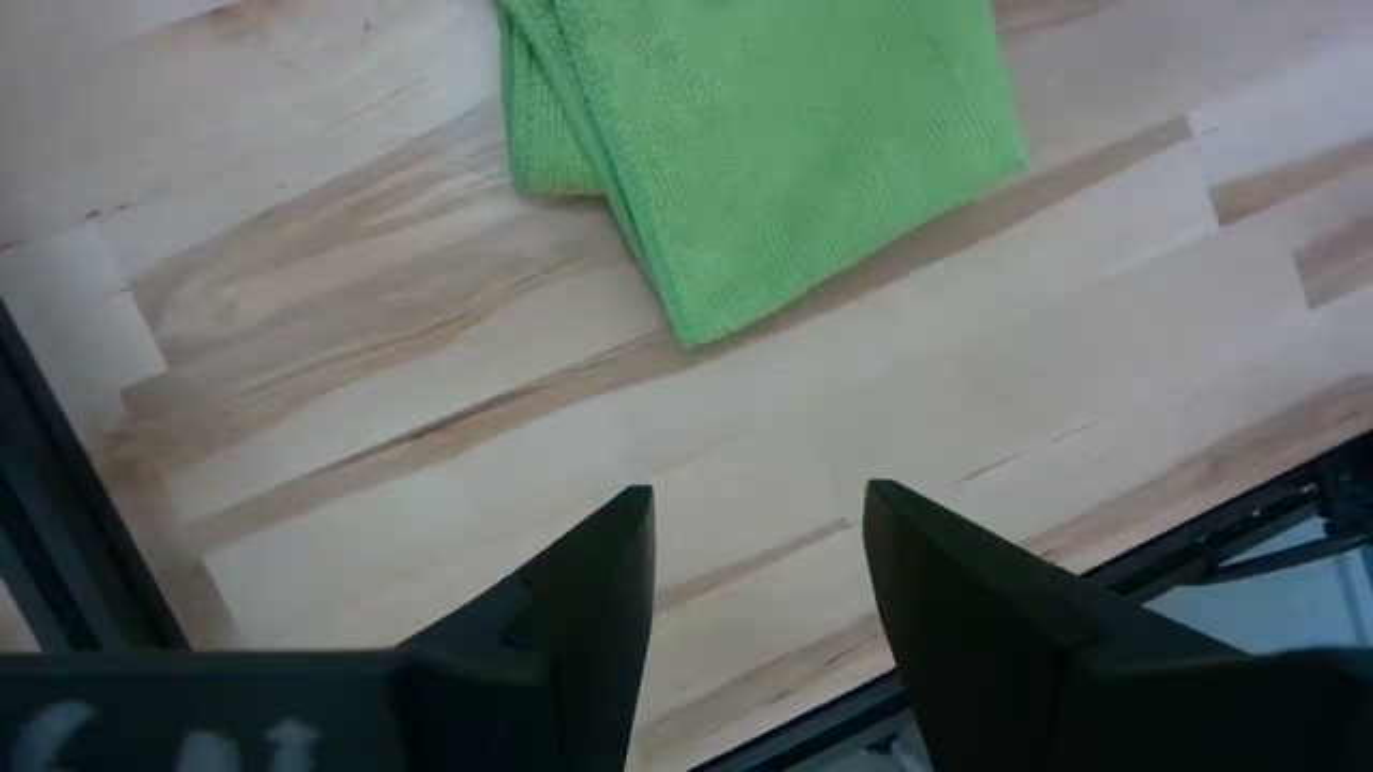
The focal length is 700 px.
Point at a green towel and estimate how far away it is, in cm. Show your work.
Location: (779, 127)
Opposite edges: (513, 173), (1011, 173)
Size in pixels = 1011 - 513 = 498 px
Actual size ~ 15.9 cm
Depth = focal length * actual size / size in pixels = 700 * 15.9 / 498 = 22.3 cm
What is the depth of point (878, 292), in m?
0.235
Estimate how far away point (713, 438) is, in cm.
23.0
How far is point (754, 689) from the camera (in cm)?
23.9
